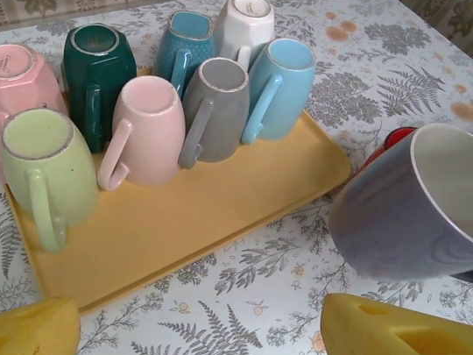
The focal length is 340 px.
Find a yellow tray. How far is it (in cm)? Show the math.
Pixel: (176, 238)
Endpoints: (28, 255), (350, 172)
Size in the image = √((350 − 28)² + (255 − 172)²) = 333 px
Physical size ≈ 37.6 cm
Distance from the camera = focal length × physical size / size in the image = 340 × 37.6 / 333 = 38.4 cm
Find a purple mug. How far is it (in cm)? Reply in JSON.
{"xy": [393, 209], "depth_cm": 21.1}
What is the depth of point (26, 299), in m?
0.31
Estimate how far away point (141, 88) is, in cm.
32.2
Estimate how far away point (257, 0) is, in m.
0.41
